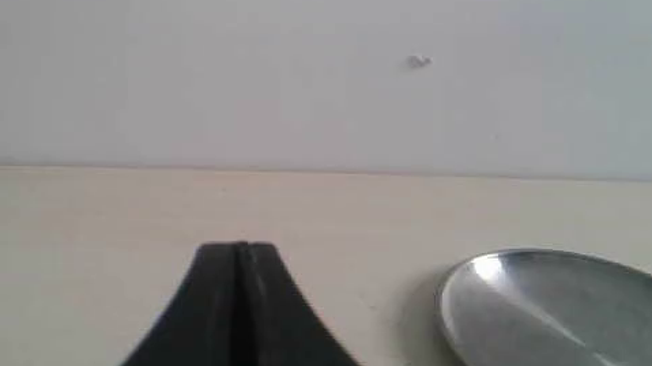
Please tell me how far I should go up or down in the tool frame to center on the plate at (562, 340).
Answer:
Down: 22.6 centimeters.
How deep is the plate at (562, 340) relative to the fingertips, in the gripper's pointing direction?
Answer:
Approx. 26.5 centimeters.
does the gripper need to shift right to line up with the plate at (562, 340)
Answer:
Yes.
